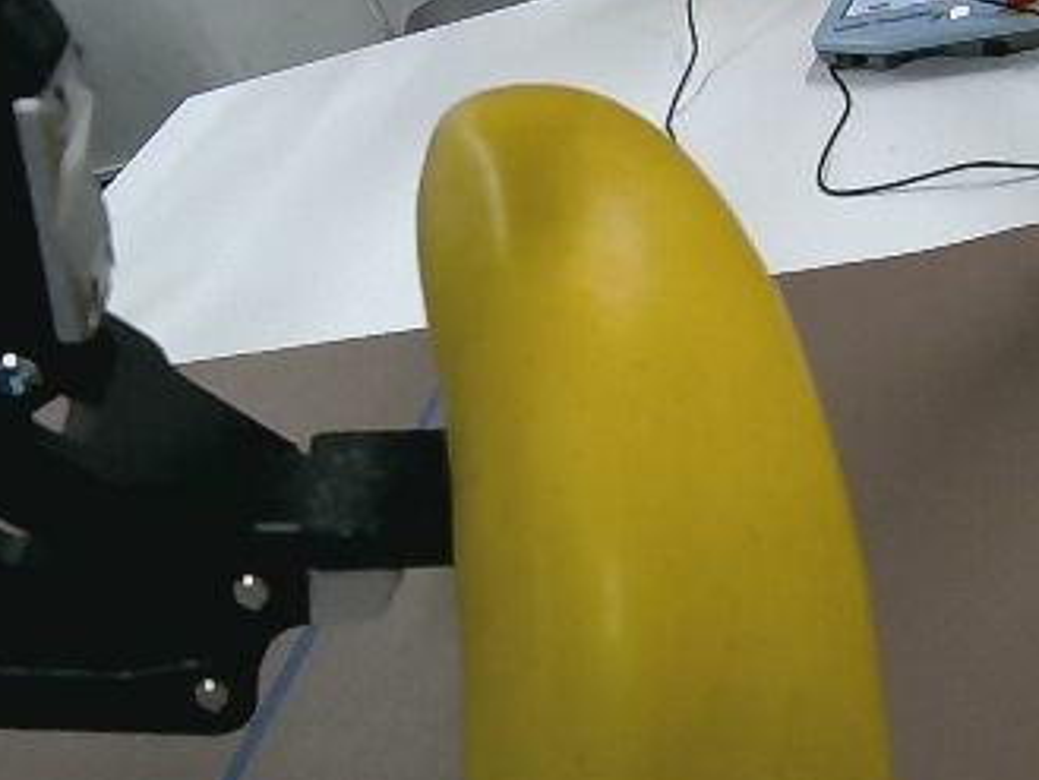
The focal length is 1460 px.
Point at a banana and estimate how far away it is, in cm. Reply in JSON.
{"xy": [677, 759], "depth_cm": 13.2}
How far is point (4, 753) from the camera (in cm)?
76.2
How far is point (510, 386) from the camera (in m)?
0.157
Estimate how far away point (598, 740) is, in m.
0.133
